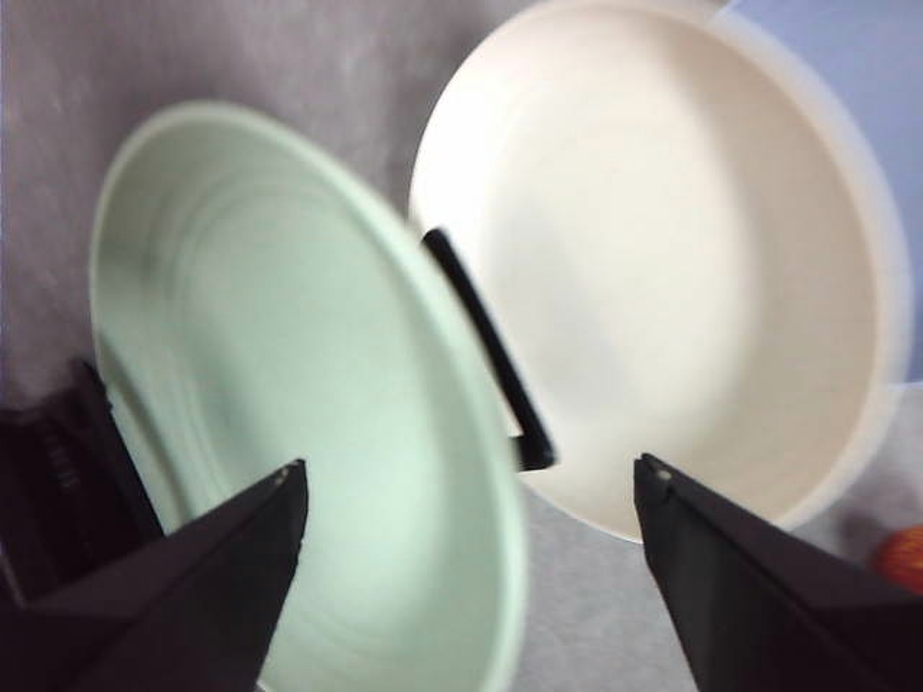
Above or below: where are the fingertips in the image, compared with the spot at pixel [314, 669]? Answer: above
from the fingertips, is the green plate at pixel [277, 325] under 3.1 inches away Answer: no
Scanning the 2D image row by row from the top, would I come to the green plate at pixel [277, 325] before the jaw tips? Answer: yes
